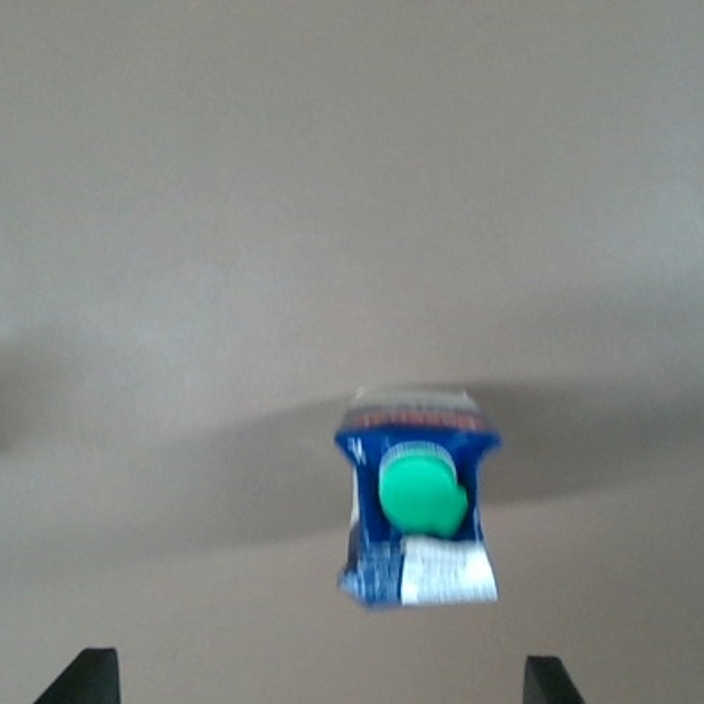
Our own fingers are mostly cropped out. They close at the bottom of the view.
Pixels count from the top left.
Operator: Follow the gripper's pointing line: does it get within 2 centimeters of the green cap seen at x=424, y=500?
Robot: no
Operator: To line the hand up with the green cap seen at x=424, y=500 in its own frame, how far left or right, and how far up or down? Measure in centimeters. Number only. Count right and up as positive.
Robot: (3.4, 2.5)
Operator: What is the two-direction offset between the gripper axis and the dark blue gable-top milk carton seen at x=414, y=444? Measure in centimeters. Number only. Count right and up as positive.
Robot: (3.0, 4.8)
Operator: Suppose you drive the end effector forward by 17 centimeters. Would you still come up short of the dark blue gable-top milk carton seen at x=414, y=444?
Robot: no
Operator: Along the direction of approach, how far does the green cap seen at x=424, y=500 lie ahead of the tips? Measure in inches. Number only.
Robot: 4.4
